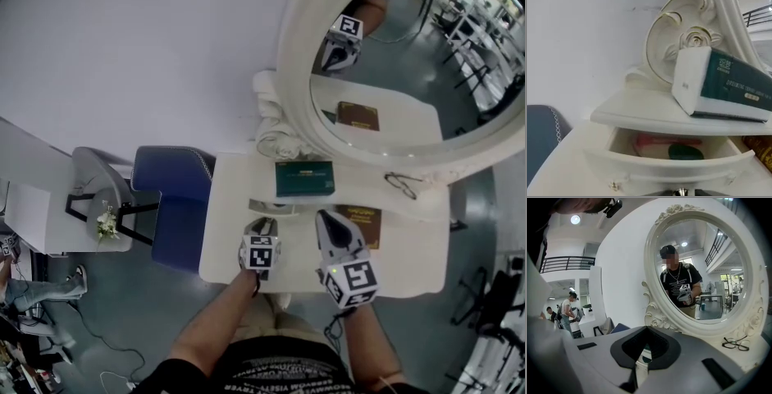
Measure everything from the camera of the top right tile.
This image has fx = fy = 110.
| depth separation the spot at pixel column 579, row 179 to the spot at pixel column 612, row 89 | 14.5 centimeters |
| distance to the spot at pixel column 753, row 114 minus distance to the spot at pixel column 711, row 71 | 2.2 centimeters |
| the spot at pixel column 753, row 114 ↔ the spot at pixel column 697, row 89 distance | 10.9 centimeters |
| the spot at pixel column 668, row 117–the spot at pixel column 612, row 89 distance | 20.5 centimeters |
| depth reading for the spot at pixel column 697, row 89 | 11.4 centimeters |
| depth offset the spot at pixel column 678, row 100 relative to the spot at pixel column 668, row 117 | 4.6 centimeters |
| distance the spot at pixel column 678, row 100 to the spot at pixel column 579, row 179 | 19.5 centimeters |
